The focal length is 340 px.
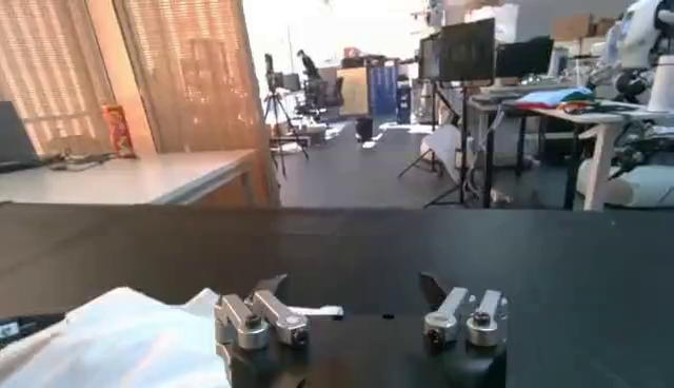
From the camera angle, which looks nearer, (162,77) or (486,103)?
(162,77)

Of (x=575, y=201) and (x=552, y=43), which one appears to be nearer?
(x=575, y=201)

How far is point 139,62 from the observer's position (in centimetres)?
147.4

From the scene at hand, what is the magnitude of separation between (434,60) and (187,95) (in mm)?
2140

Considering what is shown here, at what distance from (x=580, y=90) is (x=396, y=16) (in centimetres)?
563.2

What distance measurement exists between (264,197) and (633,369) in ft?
3.87

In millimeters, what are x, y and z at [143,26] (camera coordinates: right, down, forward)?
(-822, -721, 1425)

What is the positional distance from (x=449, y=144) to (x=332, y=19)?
448.2 centimetres

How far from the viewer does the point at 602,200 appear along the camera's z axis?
1521 mm

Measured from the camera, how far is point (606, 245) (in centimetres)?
45.4

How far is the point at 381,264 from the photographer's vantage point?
1.536 feet

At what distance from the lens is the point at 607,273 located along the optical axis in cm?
39.9

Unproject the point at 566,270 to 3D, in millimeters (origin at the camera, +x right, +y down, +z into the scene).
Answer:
(275, 87, 413)

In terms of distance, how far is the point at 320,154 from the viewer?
492.2 cm

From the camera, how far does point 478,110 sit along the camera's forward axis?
2.24 m

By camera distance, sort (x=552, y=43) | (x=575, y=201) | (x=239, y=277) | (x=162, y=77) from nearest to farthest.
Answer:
1. (x=239, y=277)
2. (x=162, y=77)
3. (x=575, y=201)
4. (x=552, y=43)

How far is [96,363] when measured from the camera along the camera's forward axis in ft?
1.00

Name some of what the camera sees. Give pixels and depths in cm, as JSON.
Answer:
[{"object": "shirt", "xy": [121, 340], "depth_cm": 32.9}]
